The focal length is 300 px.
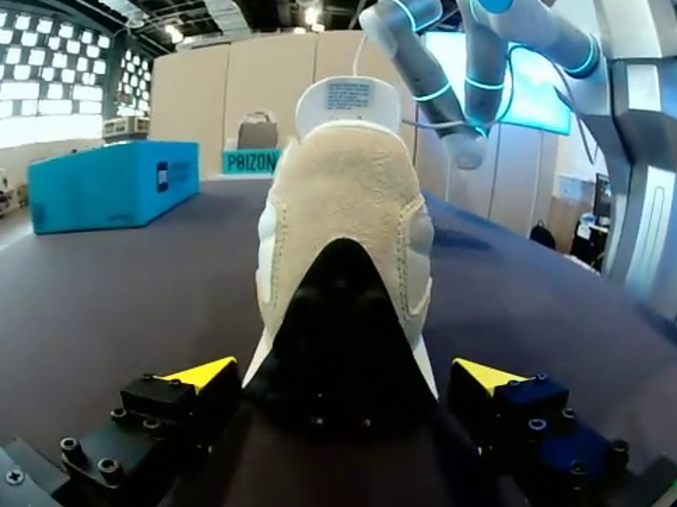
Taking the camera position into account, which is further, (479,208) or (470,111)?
(479,208)

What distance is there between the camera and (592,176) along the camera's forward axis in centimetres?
194.1

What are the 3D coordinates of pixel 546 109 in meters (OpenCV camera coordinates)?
(1.304, -0.911, 1.362)

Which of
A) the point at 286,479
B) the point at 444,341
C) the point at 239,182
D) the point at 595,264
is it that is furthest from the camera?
the point at 595,264

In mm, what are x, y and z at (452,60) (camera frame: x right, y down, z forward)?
(773, -1328, 1608)

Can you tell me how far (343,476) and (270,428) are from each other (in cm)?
4.0

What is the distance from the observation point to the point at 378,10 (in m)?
0.43

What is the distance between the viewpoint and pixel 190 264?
28.1 cm

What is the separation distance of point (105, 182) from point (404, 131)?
2140mm

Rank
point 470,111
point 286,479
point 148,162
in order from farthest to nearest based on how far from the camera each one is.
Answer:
1. point 470,111
2. point 148,162
3. point 286,479

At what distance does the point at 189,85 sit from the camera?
206.0 cm

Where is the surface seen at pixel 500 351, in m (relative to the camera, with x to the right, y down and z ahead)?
(0.106, 0.065, 0.166)

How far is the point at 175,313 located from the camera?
0.19 meters

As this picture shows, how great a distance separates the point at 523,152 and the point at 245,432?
9.244 feet

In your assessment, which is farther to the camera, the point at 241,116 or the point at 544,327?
the point at 241,116

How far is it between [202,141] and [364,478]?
267.3 cm

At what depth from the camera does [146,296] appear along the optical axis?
211 mm

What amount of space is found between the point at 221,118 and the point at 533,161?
9.098ft

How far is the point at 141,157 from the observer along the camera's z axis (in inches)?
14.94

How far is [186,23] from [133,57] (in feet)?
4.64

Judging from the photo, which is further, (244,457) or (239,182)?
(239,182)

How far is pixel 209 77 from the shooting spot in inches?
80.32

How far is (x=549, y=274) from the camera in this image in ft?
0.95
